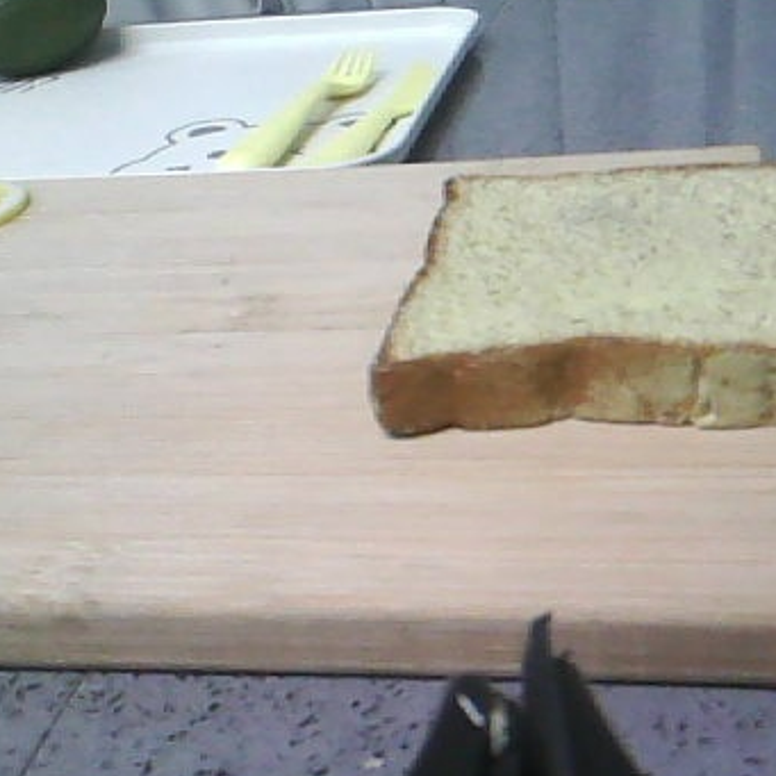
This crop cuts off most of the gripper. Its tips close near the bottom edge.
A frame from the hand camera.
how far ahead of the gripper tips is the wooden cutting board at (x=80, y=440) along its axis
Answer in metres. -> 0.145 m
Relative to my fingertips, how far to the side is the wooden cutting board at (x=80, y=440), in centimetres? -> left 10.0 cm
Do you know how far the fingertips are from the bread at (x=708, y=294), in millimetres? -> 165 mm
